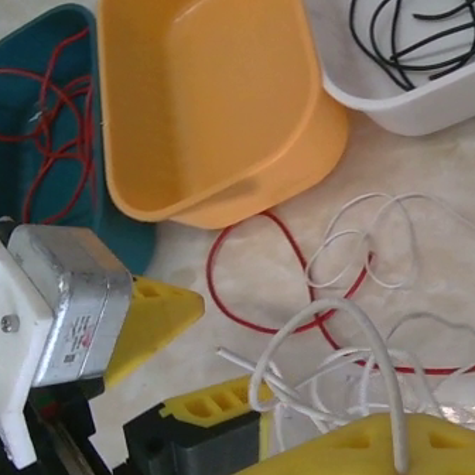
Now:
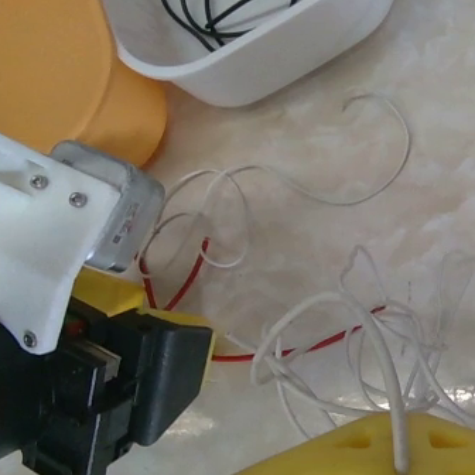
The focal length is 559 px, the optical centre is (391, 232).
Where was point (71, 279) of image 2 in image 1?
moved
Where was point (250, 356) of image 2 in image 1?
[405, 371]
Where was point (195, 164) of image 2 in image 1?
[368, 185]
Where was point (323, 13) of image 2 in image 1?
out of view
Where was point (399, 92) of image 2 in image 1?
out of view
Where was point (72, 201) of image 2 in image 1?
moved
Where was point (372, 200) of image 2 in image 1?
out of view
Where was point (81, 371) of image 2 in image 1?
moved
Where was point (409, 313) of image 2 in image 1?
out of view
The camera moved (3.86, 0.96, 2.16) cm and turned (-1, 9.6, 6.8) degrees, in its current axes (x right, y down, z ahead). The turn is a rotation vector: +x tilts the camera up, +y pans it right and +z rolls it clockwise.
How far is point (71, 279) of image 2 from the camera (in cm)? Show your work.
In image 1: it moved, so can't triangulate
Estimated depth ≈ 18.5 cm
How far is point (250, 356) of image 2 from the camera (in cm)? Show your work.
In image 1: (405, 371)
Lens distortion: small
With the camera's turn undone = (405, 371) rotated by (1, -9.6, -6.8) degrees = (327, 365)
Disparity in x = 327 - 250 = 77 px
Pixels from centre = 327 - 391 = -64 px
Depth = (focal length * move right - pixels from centre * move ahead) / disparity = (559 * 3.86 - (-64) * 2.16) / 77 = (2157.74 - (-138.24)) / 77 = 2295.98 / 77 = 29.8 cm
